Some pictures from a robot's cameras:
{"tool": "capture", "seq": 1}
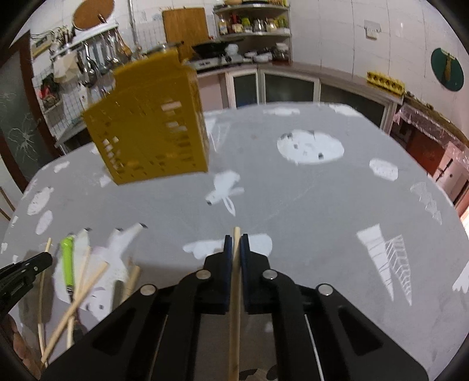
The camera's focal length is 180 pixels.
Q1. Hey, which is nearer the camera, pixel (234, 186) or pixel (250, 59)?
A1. It's pixel (234, 186).

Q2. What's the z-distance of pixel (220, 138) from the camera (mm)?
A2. 285 mm from the camera.

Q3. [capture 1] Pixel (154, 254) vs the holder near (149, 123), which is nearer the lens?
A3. Pixel (154, 254) is closer.

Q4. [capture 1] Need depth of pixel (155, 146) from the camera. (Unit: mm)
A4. Around 204 mm.

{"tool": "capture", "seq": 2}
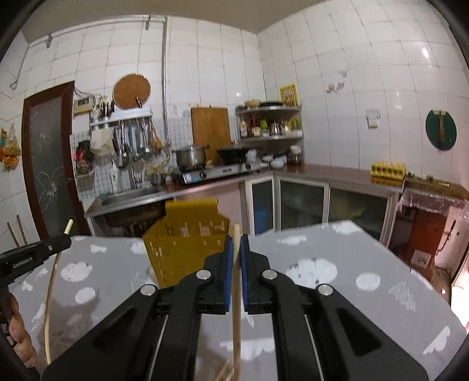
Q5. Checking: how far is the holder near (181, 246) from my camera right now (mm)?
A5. Estimated at 275 mm.

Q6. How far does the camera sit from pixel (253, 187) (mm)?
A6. 1496 mm.

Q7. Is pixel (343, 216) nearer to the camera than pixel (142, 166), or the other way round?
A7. Pixel (343, 216) is closer to the camera.

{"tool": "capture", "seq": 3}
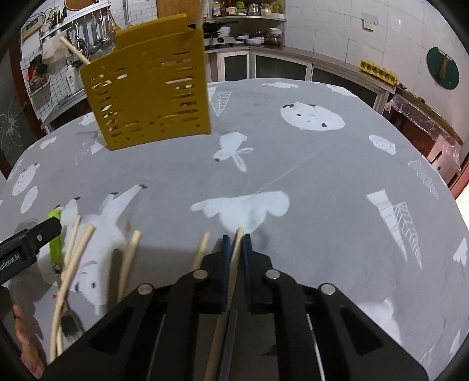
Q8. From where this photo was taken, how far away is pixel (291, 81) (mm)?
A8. I'd say 346 mm.

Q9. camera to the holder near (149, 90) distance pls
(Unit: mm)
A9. 161 mm, roughly.

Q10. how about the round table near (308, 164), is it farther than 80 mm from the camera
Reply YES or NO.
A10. YES.

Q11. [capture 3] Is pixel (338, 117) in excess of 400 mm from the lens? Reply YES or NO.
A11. NO.

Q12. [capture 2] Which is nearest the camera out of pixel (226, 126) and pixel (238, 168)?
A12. Pixel (238, 168) is closer.

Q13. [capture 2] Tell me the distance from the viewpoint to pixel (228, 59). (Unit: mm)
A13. 1745 mm.

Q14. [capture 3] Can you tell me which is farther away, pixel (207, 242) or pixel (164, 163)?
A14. That would be pixel (164, 163).

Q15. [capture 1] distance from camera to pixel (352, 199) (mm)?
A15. 177 mm or so.

